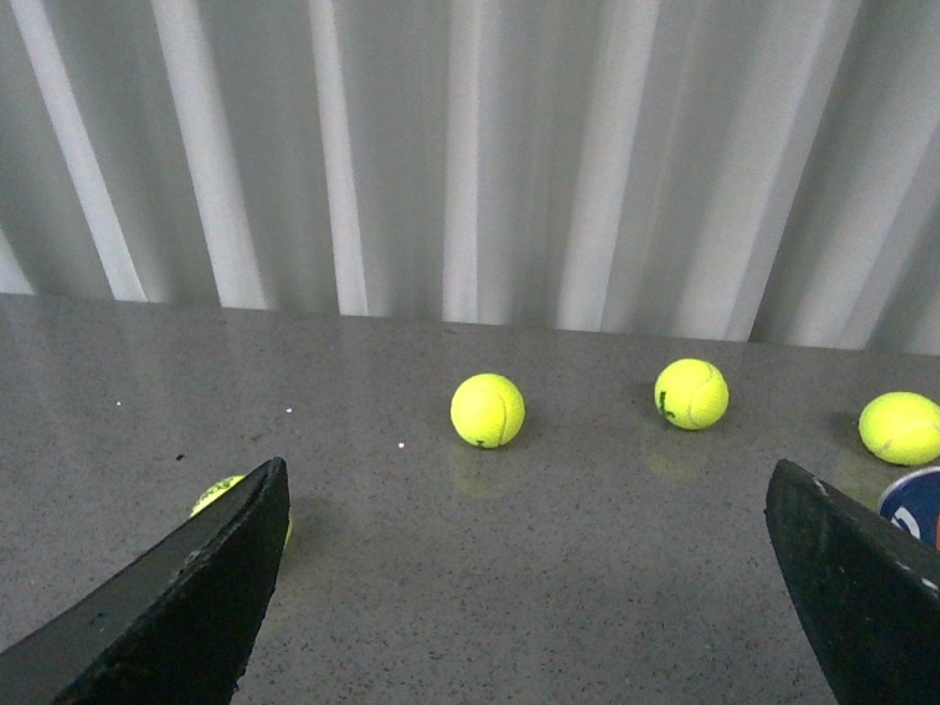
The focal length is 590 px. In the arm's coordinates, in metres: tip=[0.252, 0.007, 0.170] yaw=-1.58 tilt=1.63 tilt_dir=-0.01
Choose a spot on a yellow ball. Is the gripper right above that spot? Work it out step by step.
Yellow ball: pixel (488, 407)
Going straight down, the gripper lands: below the picture
Offset right in the picture ~ 0.014 m
Offset up in the picture ~ 0.362 m
Picture right, in the arm's axes = (cos(yaw), sin(yaw)) = (cos(-1.58), sin(-1.58)) = (-0.009, -1.000)
Picture up, in the arm's axes = (-sin(yaw), cos(yaw)) = (1.000, -0.009)
Move = offset right * picture right + offset up * picture up = 0.014 * (-0.009, -1.000) + 0.362 * (1.000, -0.009) = (0.362, -0.017) m
New position = tip + move = (0.252, 0.007) + (0.362, -0.017) = (0.614, -0.010) m
Distance to move = sqrt(0.362**2 + (-0.017)**2) = 0.362 m
Lined up (within 0.02 m)? 0.362 >= 0.02, so no
